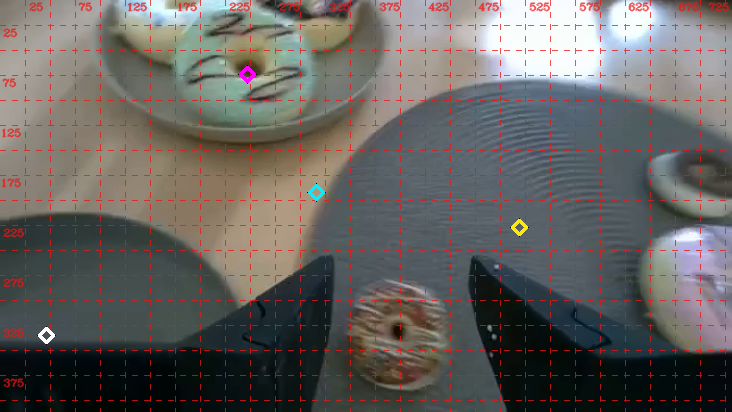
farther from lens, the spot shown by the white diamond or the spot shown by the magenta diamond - the spot shown by the magenta diamond
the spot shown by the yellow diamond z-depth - 8.6 inches
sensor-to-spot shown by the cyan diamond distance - 8.6 inches
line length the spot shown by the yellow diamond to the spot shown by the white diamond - 9.6 inches
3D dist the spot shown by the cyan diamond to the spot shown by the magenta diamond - 3.4 inches
